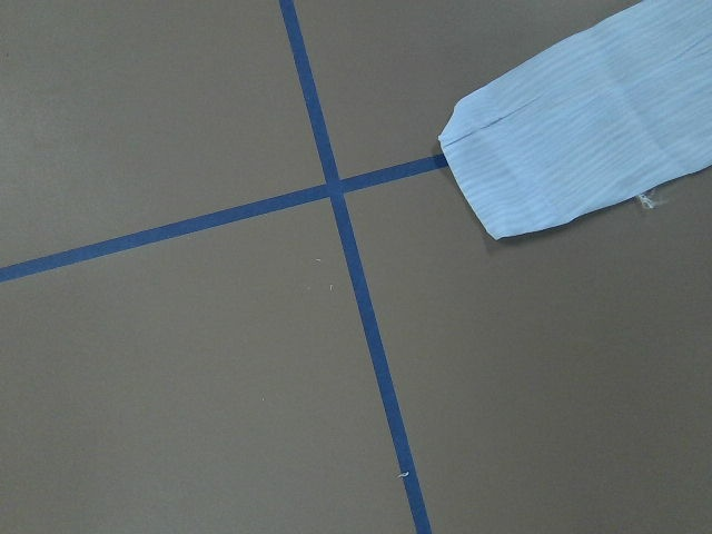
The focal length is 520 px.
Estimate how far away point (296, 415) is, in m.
0.356
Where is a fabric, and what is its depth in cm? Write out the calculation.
Pixel: (602, 119)
Endpoints: (563, 41), (626, 198)
Apparent span = √((626 − 563)² + (198 − 41)²) = 169 px
True span ≈ 12.2 cm
Depth = focal length × true span ÷ apparent span = 520 × 12.2 ÷ 169 = 37.5 cm
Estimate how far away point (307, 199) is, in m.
0.367
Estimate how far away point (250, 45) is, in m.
0.375
